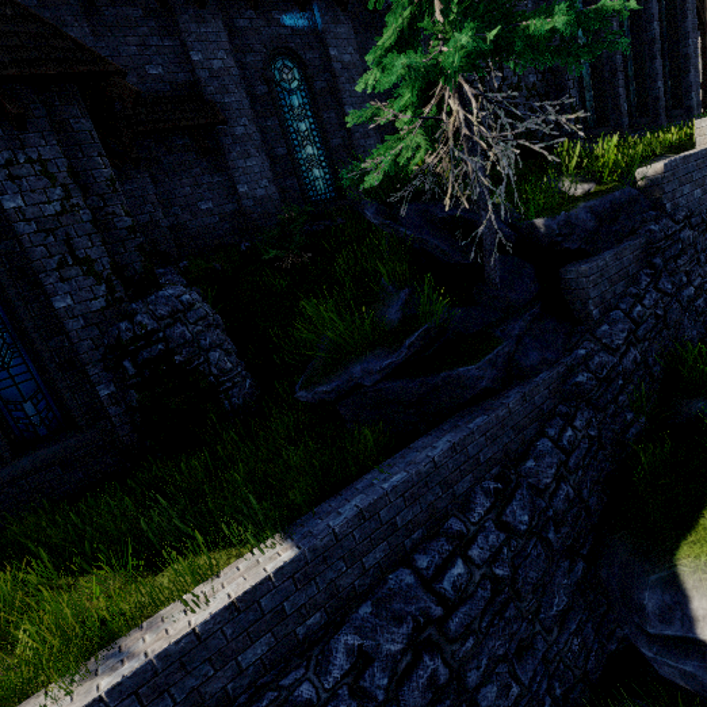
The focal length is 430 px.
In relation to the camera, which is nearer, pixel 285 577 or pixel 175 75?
pixel 285 577

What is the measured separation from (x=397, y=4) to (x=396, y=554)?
6.91m

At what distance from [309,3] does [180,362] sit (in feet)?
35.2

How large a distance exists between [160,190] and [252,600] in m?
9.42

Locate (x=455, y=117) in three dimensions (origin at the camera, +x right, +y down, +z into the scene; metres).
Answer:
(1.57, -3.57, 6.53)

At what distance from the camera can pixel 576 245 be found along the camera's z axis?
7.04 metres

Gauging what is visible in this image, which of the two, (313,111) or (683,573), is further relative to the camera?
(313,111)

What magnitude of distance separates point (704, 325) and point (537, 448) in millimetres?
5361

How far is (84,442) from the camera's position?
722 centimetres

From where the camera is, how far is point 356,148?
1283 centimetres

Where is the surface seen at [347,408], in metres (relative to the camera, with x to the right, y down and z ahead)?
(-0.07, 0.80, 6.30)

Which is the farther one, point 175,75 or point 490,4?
point 175,75

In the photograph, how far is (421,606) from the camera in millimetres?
4785

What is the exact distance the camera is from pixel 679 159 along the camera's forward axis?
822 centimetres

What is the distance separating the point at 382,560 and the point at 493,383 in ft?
9.05

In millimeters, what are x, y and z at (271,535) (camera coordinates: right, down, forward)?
(-847, 1917, 4575)

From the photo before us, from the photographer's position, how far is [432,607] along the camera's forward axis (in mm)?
4786

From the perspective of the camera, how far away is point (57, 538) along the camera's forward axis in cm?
575

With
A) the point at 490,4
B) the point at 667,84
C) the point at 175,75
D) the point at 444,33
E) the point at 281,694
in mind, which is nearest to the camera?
the point at 281,694

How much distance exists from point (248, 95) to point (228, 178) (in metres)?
2.20

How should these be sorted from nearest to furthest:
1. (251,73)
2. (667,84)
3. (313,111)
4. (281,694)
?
(281,694) → (251,73) → (313,111) → (667,84)

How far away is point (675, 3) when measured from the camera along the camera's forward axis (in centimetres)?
1621

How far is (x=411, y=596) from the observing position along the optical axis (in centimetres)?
482
